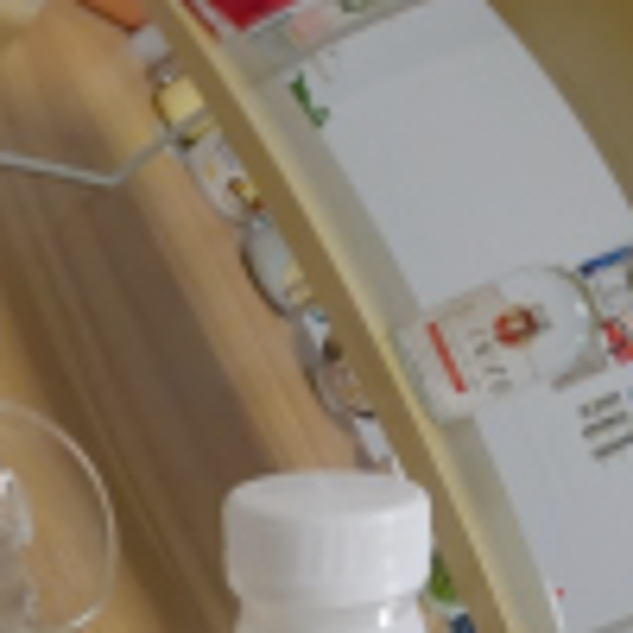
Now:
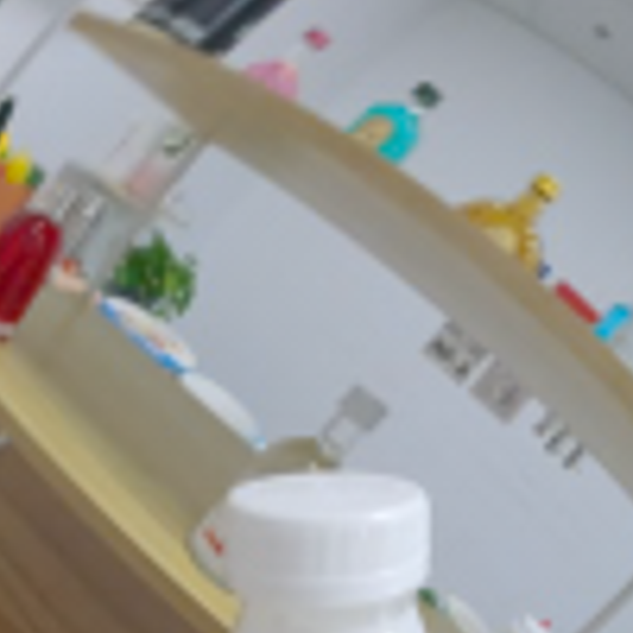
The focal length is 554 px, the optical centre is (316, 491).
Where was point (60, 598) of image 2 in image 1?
[126, 362]
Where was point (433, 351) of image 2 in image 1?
hidden
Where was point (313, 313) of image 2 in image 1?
[419, 204]
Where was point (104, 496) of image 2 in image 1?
[315, 231]
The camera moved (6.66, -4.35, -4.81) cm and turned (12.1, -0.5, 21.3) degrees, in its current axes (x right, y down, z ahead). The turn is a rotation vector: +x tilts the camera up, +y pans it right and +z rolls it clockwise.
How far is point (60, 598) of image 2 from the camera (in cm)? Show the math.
Same point in image 1: (126, 362)
Lens distortion: too large to triangulate
Estimated depth ≈ 37.1 cm
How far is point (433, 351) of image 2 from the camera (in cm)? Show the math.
Same point in image 1: hidden, so can't triangulate
Estimated depth ≈ 193.5 cm
